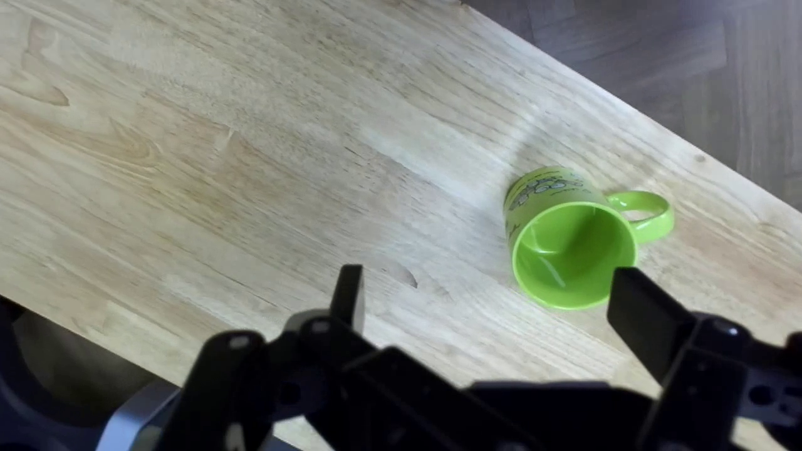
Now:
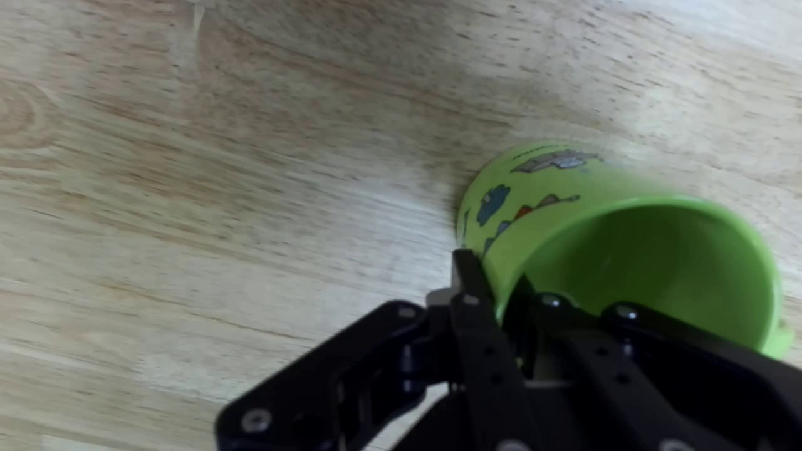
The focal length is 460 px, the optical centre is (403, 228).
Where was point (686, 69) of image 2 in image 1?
[445, 210]
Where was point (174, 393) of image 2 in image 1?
[178, 296]
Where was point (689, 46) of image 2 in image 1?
[447, 200]
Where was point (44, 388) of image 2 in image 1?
[116, 276]
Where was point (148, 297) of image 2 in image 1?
[177, 246]
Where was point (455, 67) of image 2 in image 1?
[339, 182]
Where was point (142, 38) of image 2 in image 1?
[204, 135]
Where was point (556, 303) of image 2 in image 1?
on the gripper
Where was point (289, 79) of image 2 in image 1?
[264, 168]
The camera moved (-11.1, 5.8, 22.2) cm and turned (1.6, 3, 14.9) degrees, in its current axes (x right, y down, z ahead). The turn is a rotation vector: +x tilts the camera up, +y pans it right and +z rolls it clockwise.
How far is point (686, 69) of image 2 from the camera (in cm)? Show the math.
Same point in image 1: (445, 210)
Lens distortion: small
With the camera's turn undone = (445, 210) rotated by (-1.6, -3, -14.9) degrees = (417, 216)
Disparity in x = 417 - 686 = -269 px
Pixels from centre = 417 - 403 = 14 px
Depth = (focal length · move right - pixels from centre · move ahead) / disparity = (460 · (-11.1) - 14 · 22.2) / (-269) = (-5106 - 310.8) / (-269) = -5416.8 / (-269) = 20.1 cm
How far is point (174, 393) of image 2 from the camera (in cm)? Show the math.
Same point in image 1: (178, 296)
Lens distortion: small
With the camera's turn undone = (178, 296) rotated by (-1.6, -3, -14.9) degrees = (174, 372)
Disparity in y = 372 - 393 = -21 px
Pixels from centre = 372 - 228 = 144 px
Depth = (focal length · move down - pixels from centre · move ahead) / disparity = (460 · 5.8 - 144 · 22.2) / (-21) = (2668 - 3196.8) / (-21) = -528.8 / (-21) = 25.2 cm
